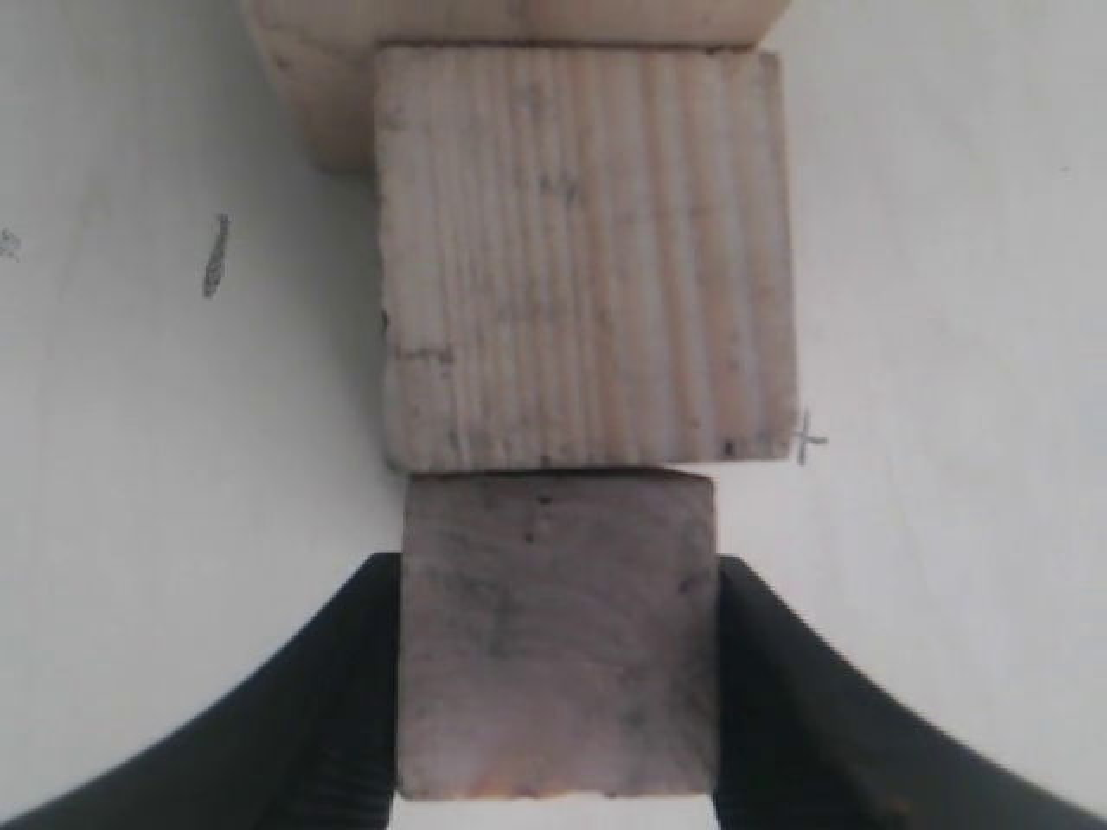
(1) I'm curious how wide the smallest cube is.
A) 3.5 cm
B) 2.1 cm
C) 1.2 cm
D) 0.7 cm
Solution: A
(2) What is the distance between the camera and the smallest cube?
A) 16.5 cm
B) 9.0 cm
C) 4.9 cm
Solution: B
